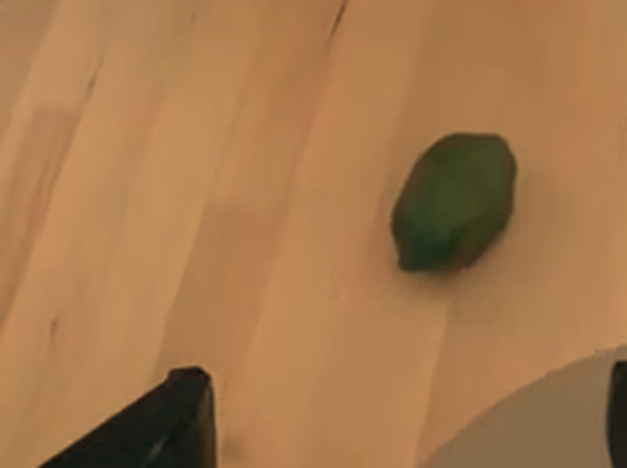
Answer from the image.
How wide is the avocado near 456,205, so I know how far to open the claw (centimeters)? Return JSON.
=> {"answer_cm": 5}
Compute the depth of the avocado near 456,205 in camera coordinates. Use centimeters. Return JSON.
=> {"answer_cm": 40}
